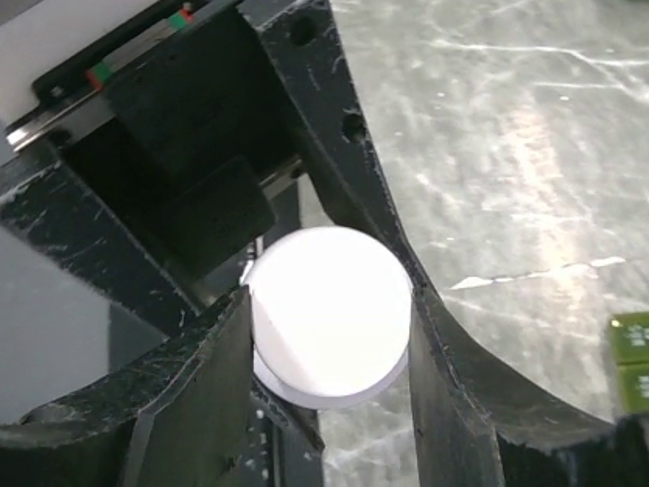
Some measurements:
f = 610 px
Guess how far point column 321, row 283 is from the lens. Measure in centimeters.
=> roughly 14.3 centimeters
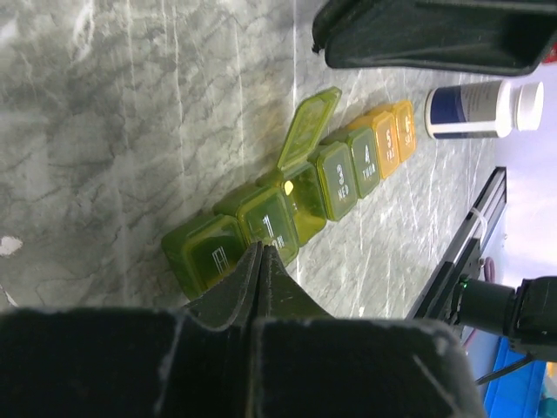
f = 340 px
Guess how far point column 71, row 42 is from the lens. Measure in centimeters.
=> roughly 11.4 centimeters
